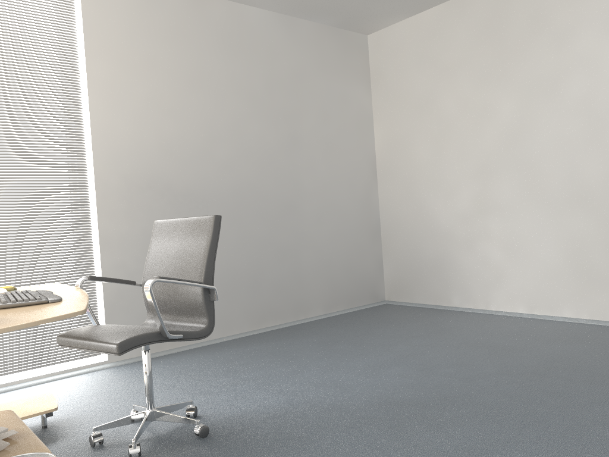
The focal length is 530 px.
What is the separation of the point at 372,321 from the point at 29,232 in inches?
117

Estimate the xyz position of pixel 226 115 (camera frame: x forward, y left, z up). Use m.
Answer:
(4.65, 0.69, 0.99)

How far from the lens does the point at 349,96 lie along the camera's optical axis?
18.6 feet

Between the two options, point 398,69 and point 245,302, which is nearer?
point 245,302

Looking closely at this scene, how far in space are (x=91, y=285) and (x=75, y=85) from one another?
148cm

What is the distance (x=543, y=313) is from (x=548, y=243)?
24.2 inches

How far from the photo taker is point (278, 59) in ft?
16.5

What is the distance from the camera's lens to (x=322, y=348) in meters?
4.04

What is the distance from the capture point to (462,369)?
128 inches

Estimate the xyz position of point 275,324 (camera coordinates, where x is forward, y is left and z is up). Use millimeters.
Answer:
(4921, 269, -891)

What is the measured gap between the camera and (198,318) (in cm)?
262

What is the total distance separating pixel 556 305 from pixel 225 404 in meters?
3.00

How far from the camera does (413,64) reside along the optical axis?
17.8 ft

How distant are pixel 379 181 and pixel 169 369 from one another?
3.17 m

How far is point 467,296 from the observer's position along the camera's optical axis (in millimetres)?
5100

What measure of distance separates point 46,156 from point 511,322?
3.90 meters

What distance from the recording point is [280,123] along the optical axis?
5.04 metres

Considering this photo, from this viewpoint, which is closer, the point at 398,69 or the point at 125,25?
the point at 125,25

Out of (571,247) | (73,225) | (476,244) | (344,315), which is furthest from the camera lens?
(344,315)

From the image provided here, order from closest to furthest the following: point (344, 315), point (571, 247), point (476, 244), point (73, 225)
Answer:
point (73, 225) < point (571, 247) < point (476, 244) < point (344, 315)

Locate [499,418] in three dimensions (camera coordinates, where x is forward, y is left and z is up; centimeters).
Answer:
(246, -91, -89)

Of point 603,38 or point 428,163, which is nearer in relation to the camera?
point 603,38

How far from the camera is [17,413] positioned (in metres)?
2.60
